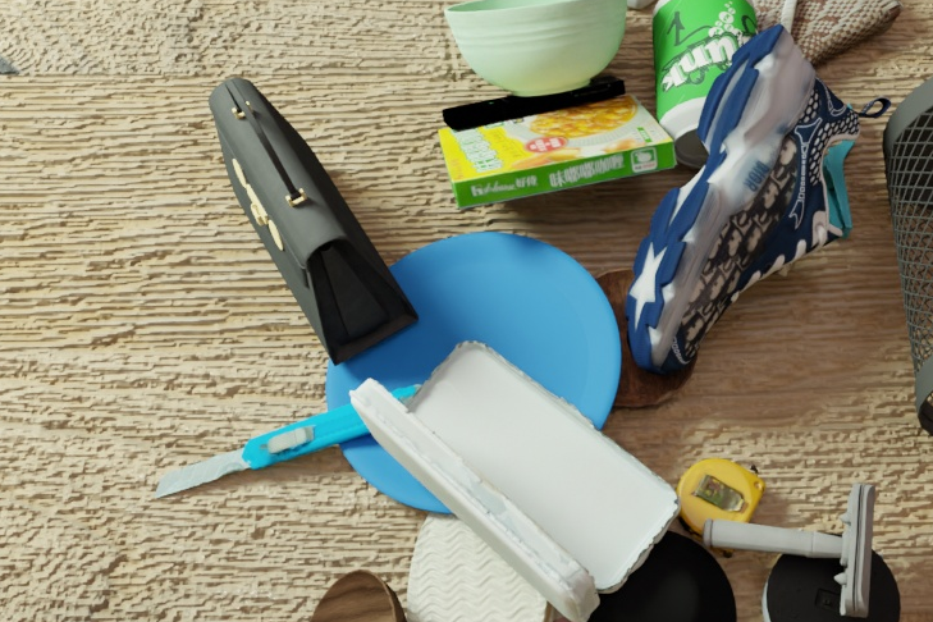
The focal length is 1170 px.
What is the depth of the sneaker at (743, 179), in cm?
87.2
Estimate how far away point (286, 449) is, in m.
0.847
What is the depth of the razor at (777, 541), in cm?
81.2
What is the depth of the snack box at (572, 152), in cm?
92.2
